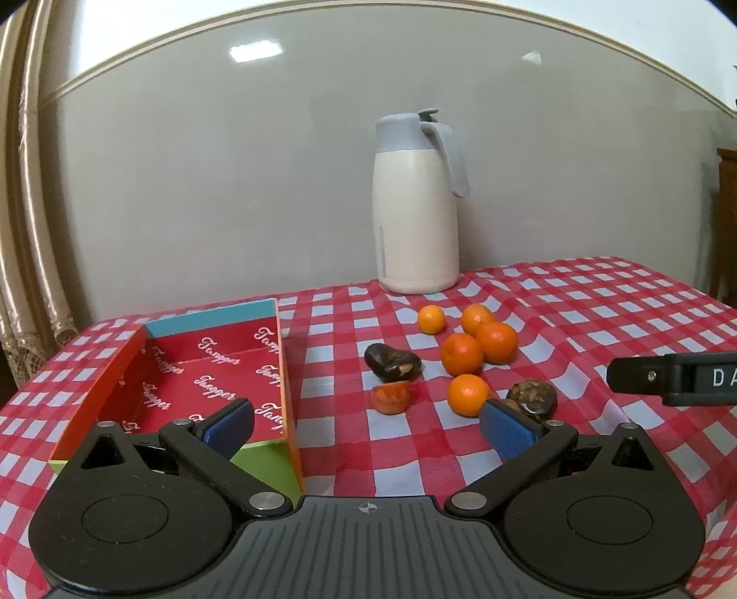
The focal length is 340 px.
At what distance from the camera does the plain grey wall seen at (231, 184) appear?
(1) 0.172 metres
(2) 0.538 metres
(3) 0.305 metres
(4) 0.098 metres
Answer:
2
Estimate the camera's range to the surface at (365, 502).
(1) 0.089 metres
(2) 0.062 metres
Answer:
2
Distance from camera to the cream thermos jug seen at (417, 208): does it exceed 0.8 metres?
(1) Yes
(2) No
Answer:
2
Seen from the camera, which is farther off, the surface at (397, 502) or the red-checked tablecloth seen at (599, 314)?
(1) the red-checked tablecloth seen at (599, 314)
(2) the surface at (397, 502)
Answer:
1
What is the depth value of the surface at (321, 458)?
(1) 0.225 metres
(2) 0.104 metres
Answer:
1
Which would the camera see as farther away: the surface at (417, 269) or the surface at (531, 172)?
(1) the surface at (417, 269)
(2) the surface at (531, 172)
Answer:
2
